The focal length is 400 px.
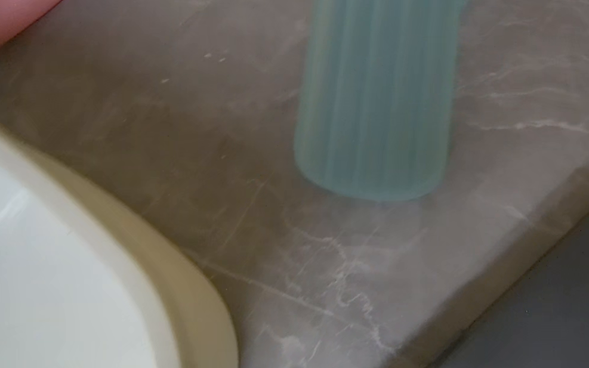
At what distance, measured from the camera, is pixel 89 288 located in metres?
0.253

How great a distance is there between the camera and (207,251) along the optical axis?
234 mm

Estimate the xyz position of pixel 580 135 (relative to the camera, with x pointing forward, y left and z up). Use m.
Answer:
(0.169, -0.138, 0.023)

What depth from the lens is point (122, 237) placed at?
16.0cm

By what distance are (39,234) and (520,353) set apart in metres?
0.261

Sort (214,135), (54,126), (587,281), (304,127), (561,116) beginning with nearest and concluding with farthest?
(587,281) → (561,116) → (304,127) → (214,135) → (54,126)

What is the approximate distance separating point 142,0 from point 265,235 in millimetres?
158

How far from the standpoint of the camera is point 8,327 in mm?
270

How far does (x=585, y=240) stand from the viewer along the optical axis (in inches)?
5.68

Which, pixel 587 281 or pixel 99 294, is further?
pixel 99 294

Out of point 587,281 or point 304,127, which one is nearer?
point 587,281

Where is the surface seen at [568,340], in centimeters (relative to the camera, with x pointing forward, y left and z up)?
(14.3, -11.1, -6.0)

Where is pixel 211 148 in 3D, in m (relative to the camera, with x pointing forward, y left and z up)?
(0.243, 0.042, 0.018)

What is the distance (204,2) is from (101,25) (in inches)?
2.65

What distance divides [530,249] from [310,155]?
0.121 m

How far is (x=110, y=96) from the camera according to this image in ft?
0.896

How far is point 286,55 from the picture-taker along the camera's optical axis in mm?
234

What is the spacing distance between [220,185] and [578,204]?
0.610 ft

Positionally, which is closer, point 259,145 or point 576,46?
point 576,46

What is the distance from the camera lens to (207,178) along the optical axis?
24.1 centimetres

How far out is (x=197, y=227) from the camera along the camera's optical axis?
23.8cm

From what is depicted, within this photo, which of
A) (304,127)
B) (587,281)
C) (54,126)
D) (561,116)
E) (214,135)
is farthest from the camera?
(54,126)

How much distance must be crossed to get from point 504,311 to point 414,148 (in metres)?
0.085
